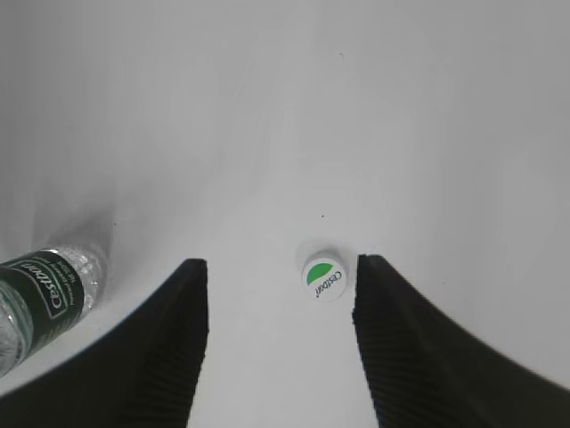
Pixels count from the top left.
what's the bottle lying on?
it's lying on a plain, pale surface.

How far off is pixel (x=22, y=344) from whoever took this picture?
23.5 cm.

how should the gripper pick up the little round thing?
close the fingers gently around its sides so it doesn't slip or shoot out.

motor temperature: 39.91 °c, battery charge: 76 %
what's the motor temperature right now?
39.91 °c

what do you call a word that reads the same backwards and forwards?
it's called a palindrome.

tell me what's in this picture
a clear bottle with a dark green label and a small white cap with a green logo are on a pale surface, with two dark gripper fingers at the bottom.

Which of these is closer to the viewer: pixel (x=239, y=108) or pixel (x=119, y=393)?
Pixel (x=119, y=393).

